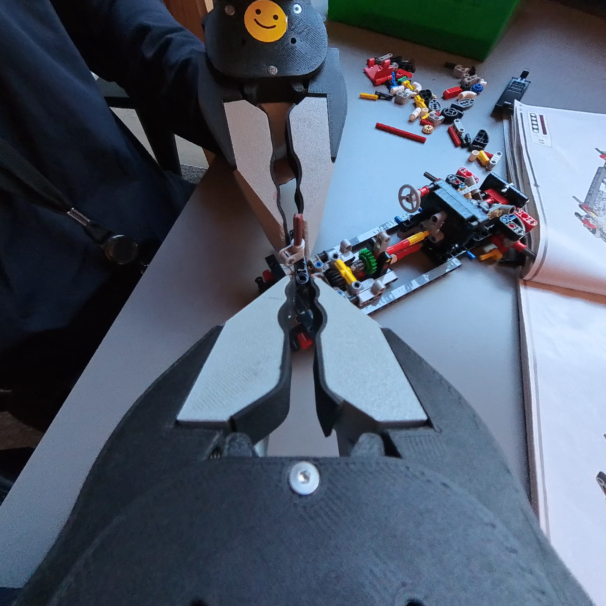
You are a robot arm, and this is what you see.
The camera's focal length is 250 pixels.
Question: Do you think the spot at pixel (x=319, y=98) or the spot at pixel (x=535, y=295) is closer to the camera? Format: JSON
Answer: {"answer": "spot at pixel (x=319, y=98)"}

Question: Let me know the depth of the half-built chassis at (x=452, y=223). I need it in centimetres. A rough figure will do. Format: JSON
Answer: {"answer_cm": 21}

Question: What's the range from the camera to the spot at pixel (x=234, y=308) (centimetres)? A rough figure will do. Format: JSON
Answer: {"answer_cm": 22}

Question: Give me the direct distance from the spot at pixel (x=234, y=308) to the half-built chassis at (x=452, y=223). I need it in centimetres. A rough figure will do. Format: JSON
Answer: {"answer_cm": 20}

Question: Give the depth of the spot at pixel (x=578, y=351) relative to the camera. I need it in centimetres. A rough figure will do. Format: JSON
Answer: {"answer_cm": 20}

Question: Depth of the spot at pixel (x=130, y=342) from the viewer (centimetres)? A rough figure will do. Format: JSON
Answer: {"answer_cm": 21}

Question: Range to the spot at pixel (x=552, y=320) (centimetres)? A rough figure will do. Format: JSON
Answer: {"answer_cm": 21}

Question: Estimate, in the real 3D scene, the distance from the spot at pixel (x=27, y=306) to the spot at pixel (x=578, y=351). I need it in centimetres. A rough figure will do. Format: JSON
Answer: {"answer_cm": 45}

